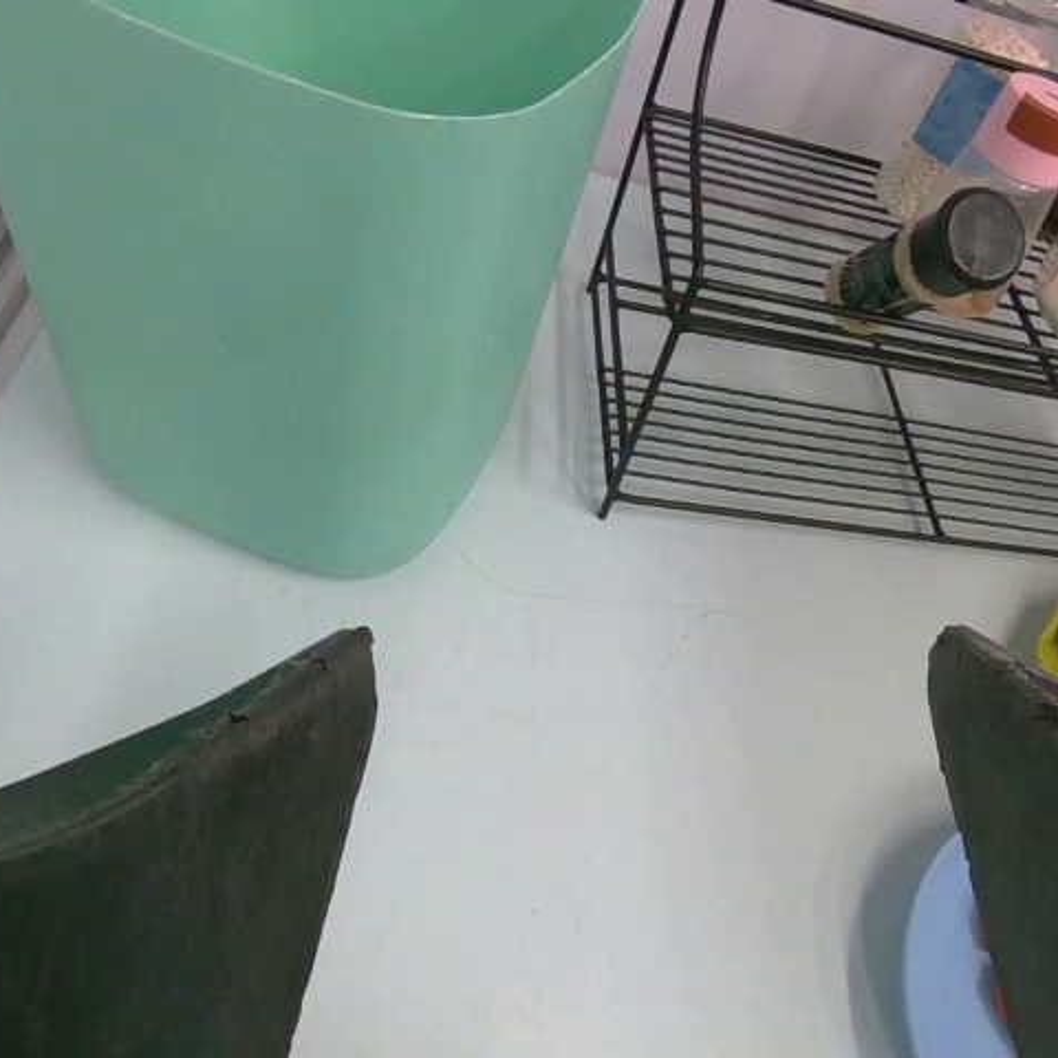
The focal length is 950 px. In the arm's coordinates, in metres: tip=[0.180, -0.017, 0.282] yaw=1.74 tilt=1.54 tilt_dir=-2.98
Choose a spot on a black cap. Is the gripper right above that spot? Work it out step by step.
Black cap: pixel (968, 241)
Spot straight below the gripper: (454, 1020)
Offset right in the image ≈ 0.142 m
Offset up in the image ≈ 0.243 m
Image right, in the arm's axes = (cos(yaw), sin(yaw)) = (cos(1.74), sin(1.74)) = (-0.168, 0.986)
Image up, in the arm's axes = (-sin(yaw), cos(yaw)) = (-0.986, -0.168)
Move = offset right × image right + offset up × image up = 0.142 × (-0.168, 0.986) + 0.243 × (-0.986, -0.168) = (-0.263, 0.099) m
Target = tip + move = (0.180, -0.017) + (-0.263, 0.099) = (-0.083, 0.082) m
Length of the move = √((-0.263)² + 0.099²) = 0.281 m
Lined up (within 0.02 m)? 0.281 ≥ 0.02, so no
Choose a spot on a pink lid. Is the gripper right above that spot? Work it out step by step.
Pink lid: pixel (1034, 133)
Spot straight below the gripper: (454, 1020)
Offset right in the image ≈ 0.189 m
Offset up in the image ≈ 0.331 m
Image right, in the arm's axes = (cos(yaw), sin(yaw)) = (cos(1.74), sin(1.74)) = (-0.168, 0.986)
Image up, in the arm's axes = (-sin(yaw), cos(yaw)) = (-0.986, -0.168)
Move = offset right × image right + offset up × image up = 0.189 × (-0.168, 0.986) + 0.331 × (-0.986, -0.168) = (-0.358, 0.131) m
Target = tip + move = (0.180, -0.017) + (-0.358, 0.131) = (-0.178, 0.114) m
Length of the move = √((-0.358)² + 0.131²) = 0.381 m
Lined up (within 0.02 m)? 0.381 ≥ 0.02, so no
